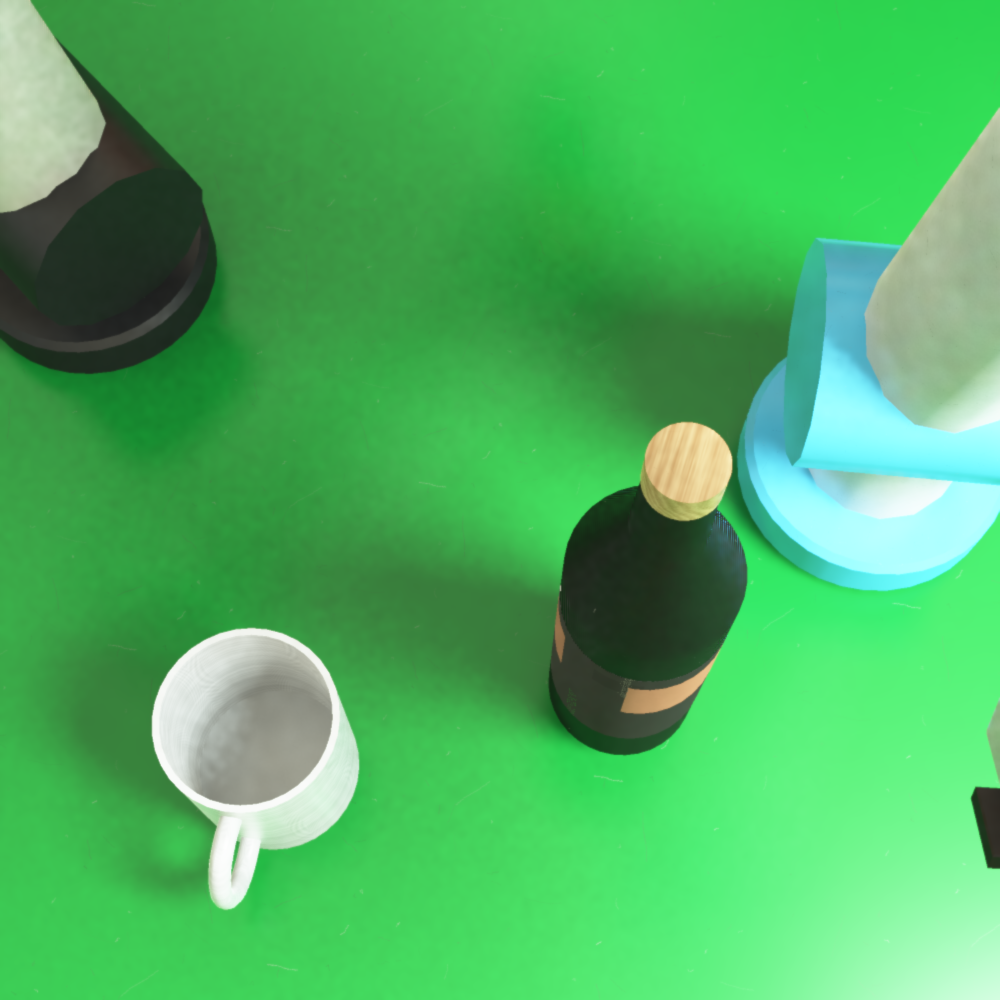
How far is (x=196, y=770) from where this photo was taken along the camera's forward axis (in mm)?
775

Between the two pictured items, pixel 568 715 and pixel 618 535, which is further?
pixel 568 715

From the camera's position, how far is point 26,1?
0.68 metres

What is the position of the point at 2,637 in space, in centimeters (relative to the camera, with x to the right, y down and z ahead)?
(-26.4, 7.3, 81.4)

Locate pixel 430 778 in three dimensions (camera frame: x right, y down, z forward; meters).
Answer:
(-0.036, 0.143, 0.788)

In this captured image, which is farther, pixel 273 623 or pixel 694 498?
pixel 273 623

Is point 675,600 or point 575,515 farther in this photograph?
point 575,515

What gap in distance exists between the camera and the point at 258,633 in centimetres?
70.4

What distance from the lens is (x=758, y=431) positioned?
0.82m

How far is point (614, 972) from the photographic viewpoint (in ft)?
2.47

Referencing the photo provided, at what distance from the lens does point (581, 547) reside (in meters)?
0.62

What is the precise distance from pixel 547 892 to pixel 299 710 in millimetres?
157

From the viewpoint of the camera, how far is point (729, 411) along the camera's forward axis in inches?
34.00

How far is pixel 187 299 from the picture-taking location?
2.806 feet

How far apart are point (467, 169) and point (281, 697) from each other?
0.34 metres

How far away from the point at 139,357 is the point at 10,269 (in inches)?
4.12

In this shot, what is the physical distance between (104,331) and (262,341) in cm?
8.9

